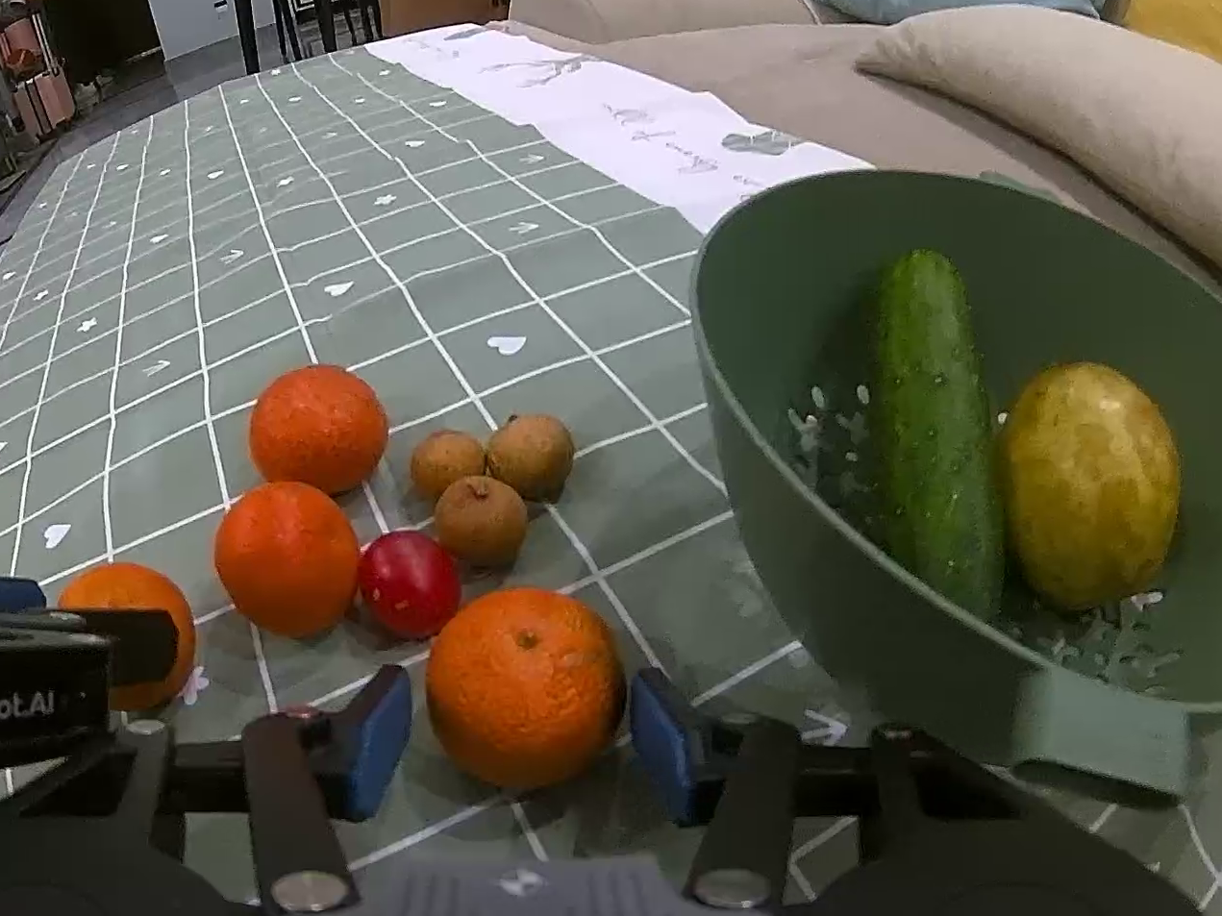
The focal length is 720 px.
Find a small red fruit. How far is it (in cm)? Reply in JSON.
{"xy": [409, 583], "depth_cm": 18.3}
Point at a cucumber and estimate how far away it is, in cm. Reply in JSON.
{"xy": [929, 433], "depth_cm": 16.1}
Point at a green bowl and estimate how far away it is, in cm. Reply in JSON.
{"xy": [755, 440], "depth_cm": 11.8}
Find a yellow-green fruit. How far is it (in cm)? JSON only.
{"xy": [1090, 480], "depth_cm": 13.8}
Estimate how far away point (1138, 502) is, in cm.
13.1
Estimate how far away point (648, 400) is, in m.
0.248
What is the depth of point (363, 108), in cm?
55.7
